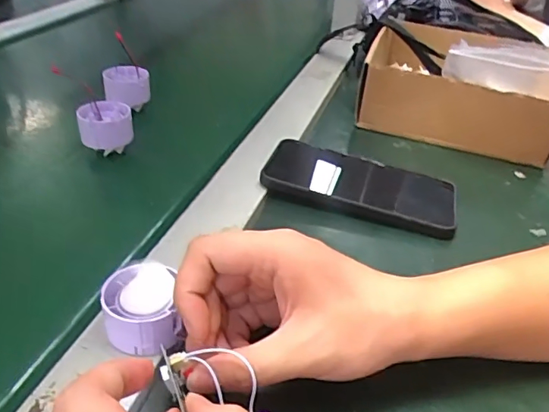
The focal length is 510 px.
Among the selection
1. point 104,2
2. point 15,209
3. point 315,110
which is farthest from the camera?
point 15,209

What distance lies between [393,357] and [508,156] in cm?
34.1

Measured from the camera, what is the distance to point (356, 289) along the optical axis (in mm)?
256

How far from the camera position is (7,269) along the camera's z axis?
4.102 ft

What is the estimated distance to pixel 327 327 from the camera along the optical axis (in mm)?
248

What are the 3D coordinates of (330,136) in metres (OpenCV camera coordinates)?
(0.058, -0.072, 0.527)

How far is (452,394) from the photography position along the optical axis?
0.280 metres

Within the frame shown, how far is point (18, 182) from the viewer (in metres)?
1.181

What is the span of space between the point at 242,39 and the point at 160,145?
0.416 m

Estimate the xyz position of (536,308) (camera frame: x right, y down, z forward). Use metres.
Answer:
(0.143, 0.056, 0.277)

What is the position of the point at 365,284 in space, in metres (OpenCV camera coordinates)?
(0.047, 0.040, 0.262)

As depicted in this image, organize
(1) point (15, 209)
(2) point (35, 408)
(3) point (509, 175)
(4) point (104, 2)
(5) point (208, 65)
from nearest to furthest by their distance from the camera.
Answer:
(2) point (35, 408) → (3) point (509, 175) → (4) point (104, 2) → (1) point (15, 209) → (5) point (208, 65)

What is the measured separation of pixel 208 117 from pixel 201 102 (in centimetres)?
8.0

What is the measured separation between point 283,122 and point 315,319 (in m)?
0.329

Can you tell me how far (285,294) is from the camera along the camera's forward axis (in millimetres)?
254

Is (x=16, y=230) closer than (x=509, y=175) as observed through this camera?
No

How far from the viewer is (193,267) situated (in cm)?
25.1

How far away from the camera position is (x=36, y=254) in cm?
130.2

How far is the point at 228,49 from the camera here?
140.3 centimetres

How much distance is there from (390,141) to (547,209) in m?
0.163

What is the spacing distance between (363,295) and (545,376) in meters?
0.134

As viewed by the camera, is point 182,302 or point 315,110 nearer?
point 182,302
